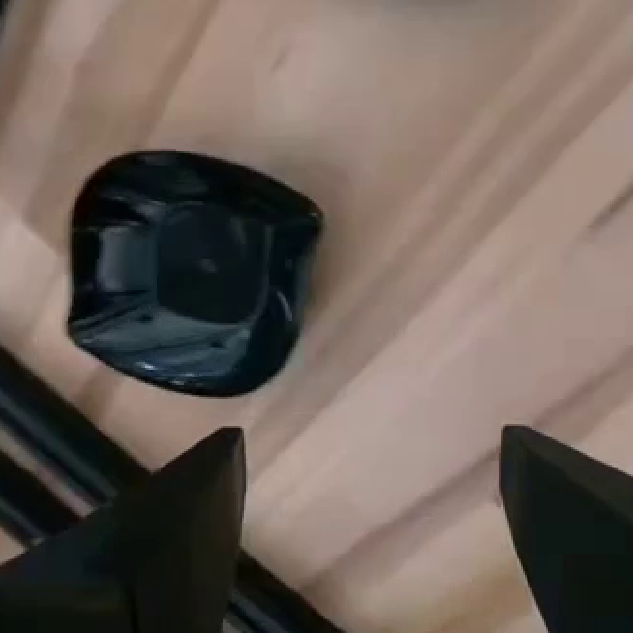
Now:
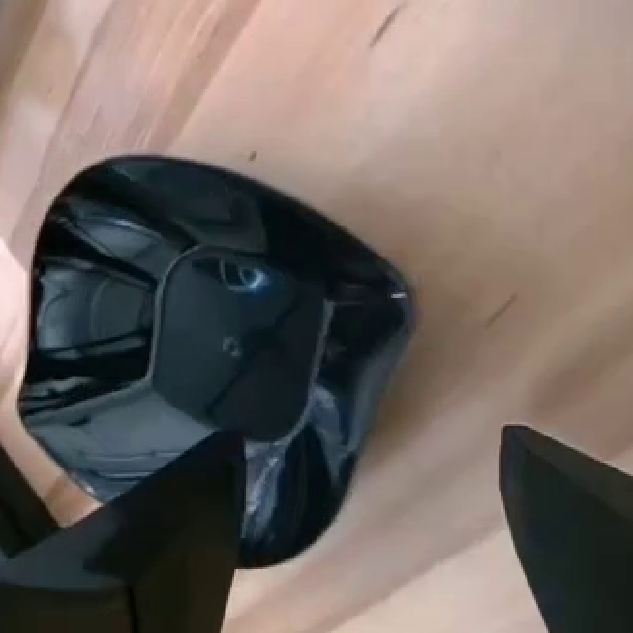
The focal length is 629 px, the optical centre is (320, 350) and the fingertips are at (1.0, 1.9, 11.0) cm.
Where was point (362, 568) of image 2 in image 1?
[312, 386]
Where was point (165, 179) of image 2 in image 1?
[166, 165]
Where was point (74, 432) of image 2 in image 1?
[117, 334]
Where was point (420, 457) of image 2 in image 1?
[338, 310]
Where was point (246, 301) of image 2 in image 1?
[216, 235]
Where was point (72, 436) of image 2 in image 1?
[116, 337]
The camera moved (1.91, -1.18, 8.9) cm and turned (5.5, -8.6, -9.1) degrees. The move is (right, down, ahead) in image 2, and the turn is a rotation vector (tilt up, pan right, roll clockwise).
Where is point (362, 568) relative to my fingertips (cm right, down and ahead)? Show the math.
In image 1: (312, 386)
Lens distortion: small
Corrected for the turn = (312, 386) rotated by (-5.5, 8.6, 9.1) degrees = (396, 453)
Disparity in y = 453 - 568 = -115 px
Pixels from centre = 453 - 350 = 103 px
Depth = (focal length * move down - pixels from centre * move ahead) / disparity = (629 * (-1.18) - 103 * 8.9) / (-115) = (-742.22 - 916.7) / (-115) = -1658.92 / (-115) = 14.4 cm
Right of the camera = (x - centre x) * depth / focal length = (362 - 320) * 14.4 / 629 = 1.0 cm
Down from the camera = (y - centre y) * depth / focal length = (568 - 350) * 14.4 / 629 = 5.0 cm
Offset = (right, down, depth) - fingertips = (1.0, 5.0, 14.4) - (1.0, 1.9, 11.0) = (0.0, 3.1, 3.4) cm
Between the fingers? no
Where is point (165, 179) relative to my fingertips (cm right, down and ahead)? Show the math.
In image 1: (166, 165)
Lens distortion: small
Corrected for the turn = (166, 165) rotated by (-5.5, 8.6, 9.1) degrees = (290, 218)
Disparity in x = 290 - 165 = 125 px
Pixels from centre = 290 - 320 = -30 px
Depth = (focal length * move right - pixels from centre * move ahead) / disparity = (629 * 1.91 - (-30) * 8.9) / 125 = (1201.39 - (-267)) / 125 = 1468.39 / 125 = 11.7 cm
Right of the camera = (x - centre x) * depth / focal length = (165 - 320) * 11.7 / 629 = -2.9 cm
Down from the camera = (y - centre y) * depth / focal length = (179 - 350) * 11.7 / 629 = -3.2 cm
Offset = (right, down, depth) - fingertips = (-2.9, -3.2, 11.7) - (1.0, 1.9, 11.0) = (-3.9, -5.1, 0.7) cm
Between the fingers? no
